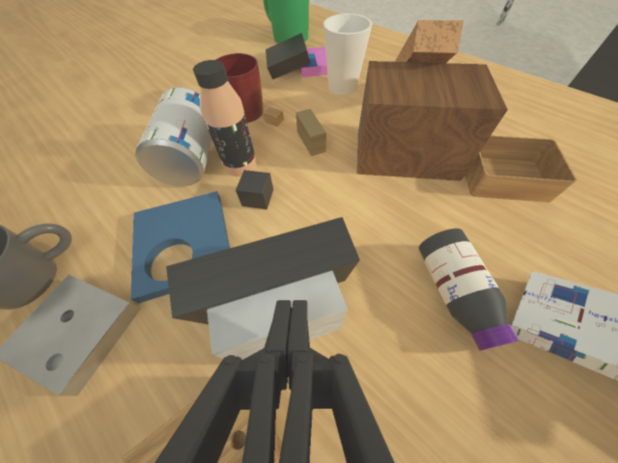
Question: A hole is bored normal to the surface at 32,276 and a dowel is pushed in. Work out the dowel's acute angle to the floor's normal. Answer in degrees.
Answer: 84

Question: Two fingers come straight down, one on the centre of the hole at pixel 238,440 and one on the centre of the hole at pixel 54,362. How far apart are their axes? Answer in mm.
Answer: 174

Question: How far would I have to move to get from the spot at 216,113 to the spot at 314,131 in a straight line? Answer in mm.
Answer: 126

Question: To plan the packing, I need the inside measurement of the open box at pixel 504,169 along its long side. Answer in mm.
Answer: 92

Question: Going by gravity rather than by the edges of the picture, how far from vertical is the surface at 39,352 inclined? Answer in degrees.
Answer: 90

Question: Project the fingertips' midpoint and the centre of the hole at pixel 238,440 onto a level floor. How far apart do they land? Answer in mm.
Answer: 74

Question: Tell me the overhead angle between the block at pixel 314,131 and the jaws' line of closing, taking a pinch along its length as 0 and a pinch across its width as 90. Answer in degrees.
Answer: 69

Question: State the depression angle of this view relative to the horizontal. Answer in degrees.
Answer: 58

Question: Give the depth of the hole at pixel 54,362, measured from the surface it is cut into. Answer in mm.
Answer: 5

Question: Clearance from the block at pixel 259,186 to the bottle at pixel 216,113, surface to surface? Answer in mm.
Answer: 23

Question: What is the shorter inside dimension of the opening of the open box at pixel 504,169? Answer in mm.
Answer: 68

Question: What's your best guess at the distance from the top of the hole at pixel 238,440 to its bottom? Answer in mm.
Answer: 9

